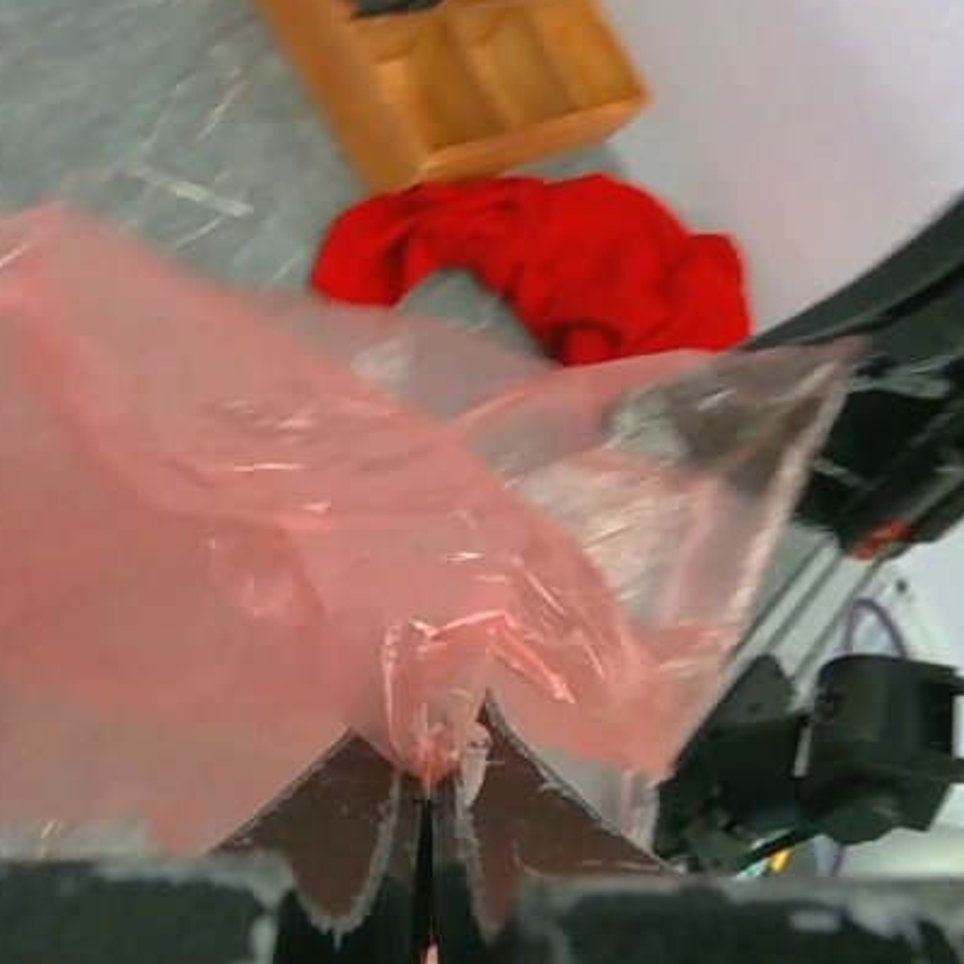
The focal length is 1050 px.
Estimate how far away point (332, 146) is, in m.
0.594
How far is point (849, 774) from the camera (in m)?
0.513
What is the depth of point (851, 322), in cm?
29.7
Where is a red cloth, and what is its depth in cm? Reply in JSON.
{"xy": [622, 286], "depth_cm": 65.9}
